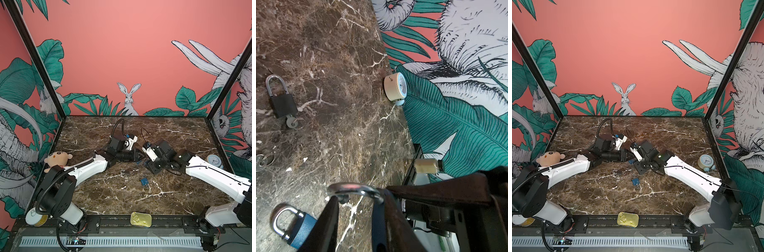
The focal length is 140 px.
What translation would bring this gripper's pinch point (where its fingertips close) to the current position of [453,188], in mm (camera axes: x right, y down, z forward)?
(71, -3, 29)

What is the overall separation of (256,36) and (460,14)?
23.26 inches

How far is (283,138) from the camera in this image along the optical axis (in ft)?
0.620

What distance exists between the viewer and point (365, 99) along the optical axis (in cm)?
38.8

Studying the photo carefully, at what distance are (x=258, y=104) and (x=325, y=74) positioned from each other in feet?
0.454

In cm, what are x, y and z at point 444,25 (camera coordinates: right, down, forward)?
(21.3, -33.2, 53.0)

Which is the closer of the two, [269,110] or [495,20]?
[269,110]

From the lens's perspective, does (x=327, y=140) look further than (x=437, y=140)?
No

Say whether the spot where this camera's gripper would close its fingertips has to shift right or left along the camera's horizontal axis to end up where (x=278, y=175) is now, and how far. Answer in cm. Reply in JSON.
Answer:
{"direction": "left", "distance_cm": 12.7}

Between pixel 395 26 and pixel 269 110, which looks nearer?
pixel 269 110

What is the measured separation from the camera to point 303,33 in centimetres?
24.2

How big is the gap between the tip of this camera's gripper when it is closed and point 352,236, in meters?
0.246

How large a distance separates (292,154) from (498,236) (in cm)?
23.0

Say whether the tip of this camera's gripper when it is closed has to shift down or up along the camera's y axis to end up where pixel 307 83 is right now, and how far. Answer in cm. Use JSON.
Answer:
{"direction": "up", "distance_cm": 12.1}

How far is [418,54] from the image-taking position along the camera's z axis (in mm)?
593

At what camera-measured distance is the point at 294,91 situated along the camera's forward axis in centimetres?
21.1

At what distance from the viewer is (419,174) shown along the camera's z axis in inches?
26.06

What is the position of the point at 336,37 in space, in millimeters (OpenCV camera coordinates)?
(-109, -198, 319)

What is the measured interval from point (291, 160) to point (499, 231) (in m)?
0.229

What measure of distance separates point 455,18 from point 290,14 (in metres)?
0.521

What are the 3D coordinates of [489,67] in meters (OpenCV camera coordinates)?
(0.348, -0.182, 0.528)

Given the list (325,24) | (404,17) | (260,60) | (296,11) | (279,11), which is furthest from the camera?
(404,17)

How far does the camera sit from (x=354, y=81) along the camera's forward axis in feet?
1.171

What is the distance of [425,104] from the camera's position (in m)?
0.651

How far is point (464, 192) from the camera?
12.1 cm

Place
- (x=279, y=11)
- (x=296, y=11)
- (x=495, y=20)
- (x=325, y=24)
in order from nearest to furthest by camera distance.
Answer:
(x=279, y=11), (x=296, y=11), (x=325, y=24), (x=495, y=20)
